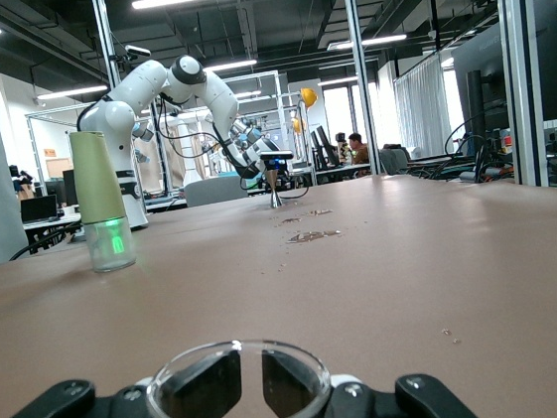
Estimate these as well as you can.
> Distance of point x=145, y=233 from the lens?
43.9 in
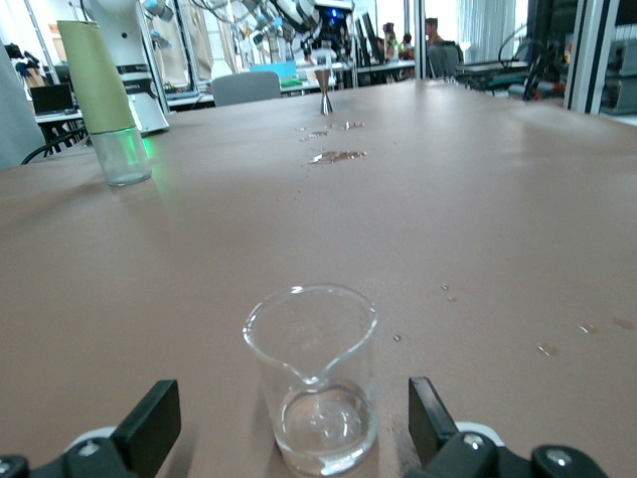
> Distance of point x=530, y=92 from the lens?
36.4 in
